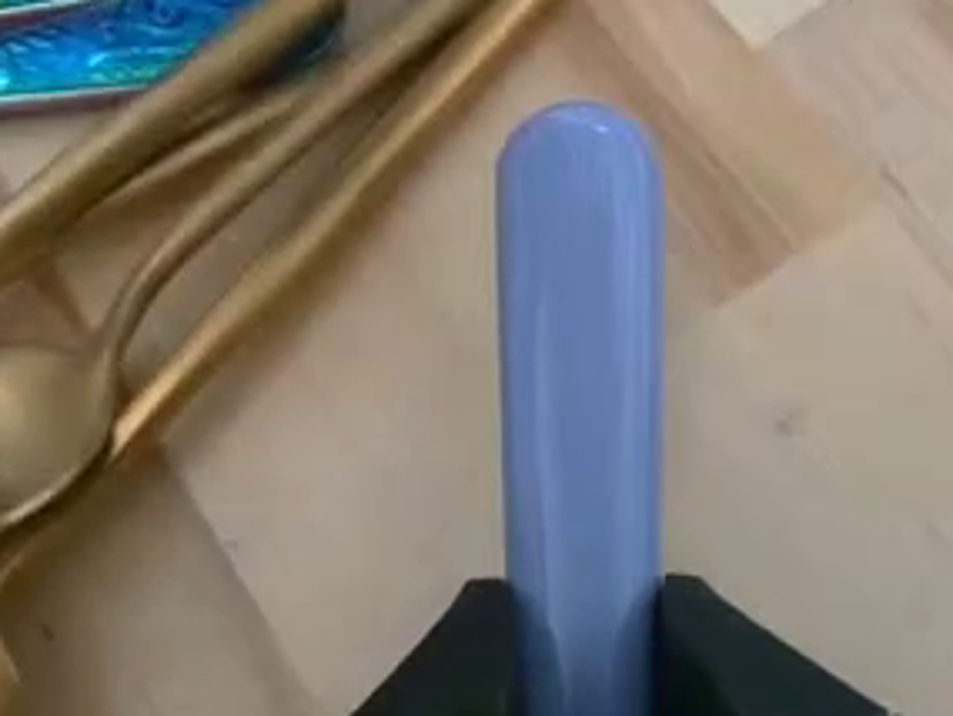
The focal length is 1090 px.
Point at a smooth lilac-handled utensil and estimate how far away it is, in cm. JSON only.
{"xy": [576, 172], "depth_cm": 9.7}
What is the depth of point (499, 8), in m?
0.143
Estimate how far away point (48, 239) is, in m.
0.142
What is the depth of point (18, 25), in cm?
15.1
